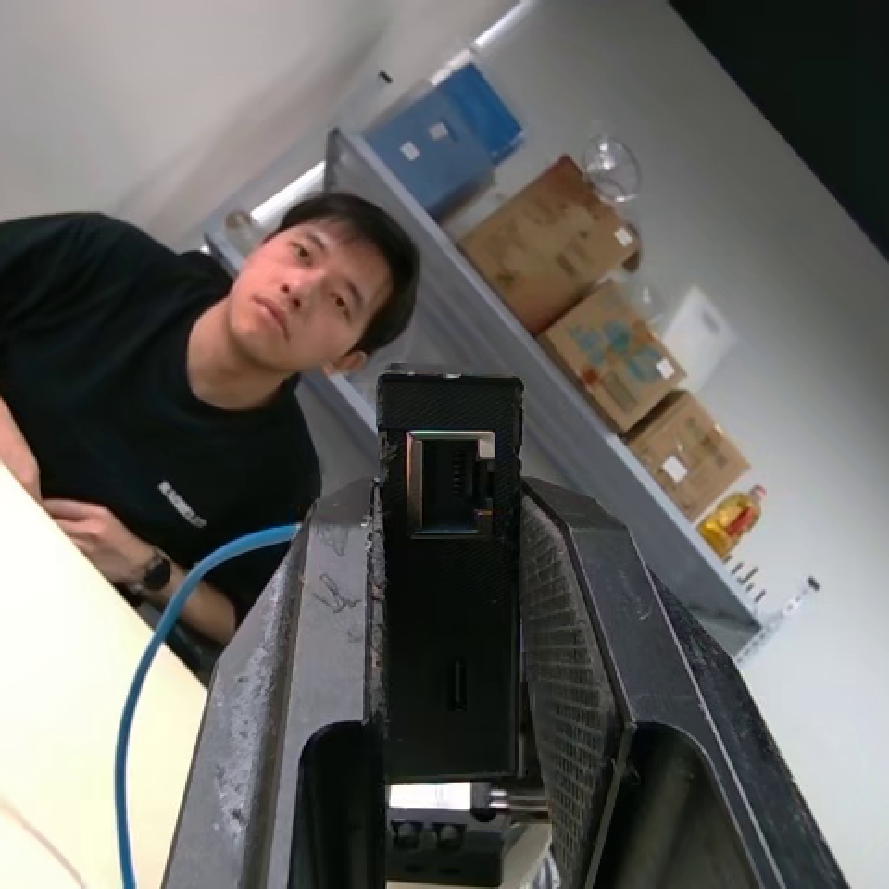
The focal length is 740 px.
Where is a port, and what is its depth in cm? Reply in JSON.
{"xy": [449, 463], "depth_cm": 10.3}
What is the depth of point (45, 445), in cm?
82.8
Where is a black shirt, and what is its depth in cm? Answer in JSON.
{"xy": [78, 310], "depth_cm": 84.6}
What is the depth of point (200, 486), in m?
0.878
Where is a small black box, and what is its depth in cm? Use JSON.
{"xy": [449, 426], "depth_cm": 10.4}
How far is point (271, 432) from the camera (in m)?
0.908
